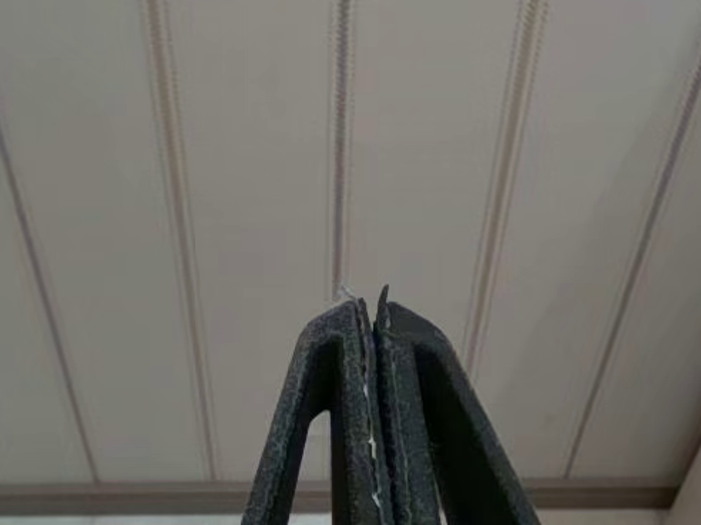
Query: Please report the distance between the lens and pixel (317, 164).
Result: It's 70.4 centimeters away.
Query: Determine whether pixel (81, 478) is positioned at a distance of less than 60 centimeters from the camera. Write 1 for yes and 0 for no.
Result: 0
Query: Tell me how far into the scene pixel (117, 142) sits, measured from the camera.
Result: Around 68.4 centimeters.
